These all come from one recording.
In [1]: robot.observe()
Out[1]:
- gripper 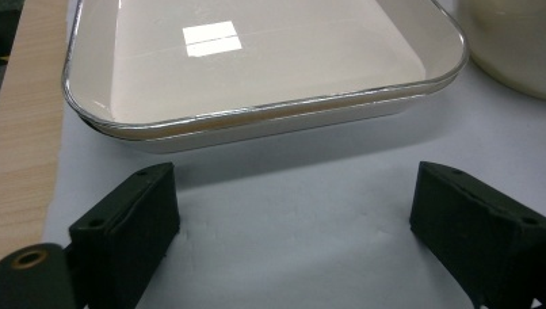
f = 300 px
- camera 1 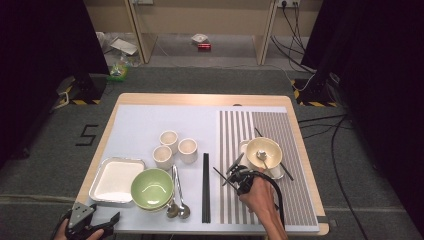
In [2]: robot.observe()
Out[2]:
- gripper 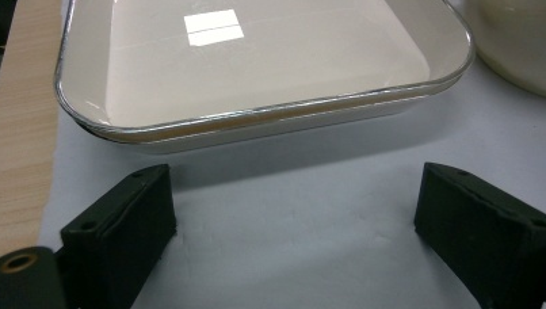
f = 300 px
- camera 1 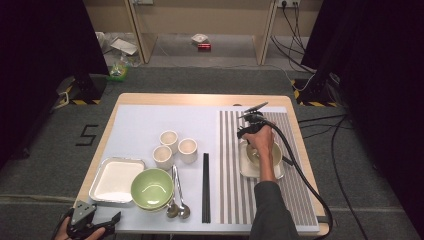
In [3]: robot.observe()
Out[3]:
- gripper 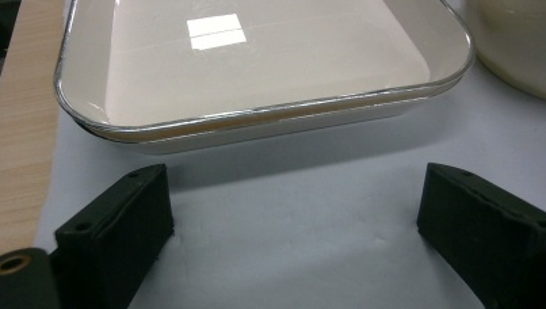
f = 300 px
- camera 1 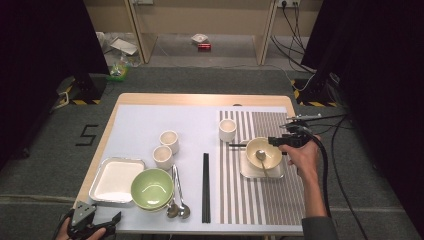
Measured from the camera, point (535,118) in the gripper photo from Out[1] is 132 mm away.
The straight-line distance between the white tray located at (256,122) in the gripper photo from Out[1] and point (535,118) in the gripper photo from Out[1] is 129 mm.
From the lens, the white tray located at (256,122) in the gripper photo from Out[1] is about 96 mm away.
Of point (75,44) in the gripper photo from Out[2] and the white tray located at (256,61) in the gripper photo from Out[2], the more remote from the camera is the white tray located at (256,61) in the gripper photo from Out[2].
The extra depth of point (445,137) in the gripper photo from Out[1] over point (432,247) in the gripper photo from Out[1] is 42 mm.
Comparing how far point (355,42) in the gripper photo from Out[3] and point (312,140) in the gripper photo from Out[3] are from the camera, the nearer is point (312,140) in the gripper photo from Out[3].
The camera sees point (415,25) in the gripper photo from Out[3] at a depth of 143 mm.
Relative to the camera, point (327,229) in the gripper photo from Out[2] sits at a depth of 100 mm.
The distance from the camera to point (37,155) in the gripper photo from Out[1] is 130 mm.
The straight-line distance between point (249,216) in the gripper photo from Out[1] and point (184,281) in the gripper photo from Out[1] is 29 mm.
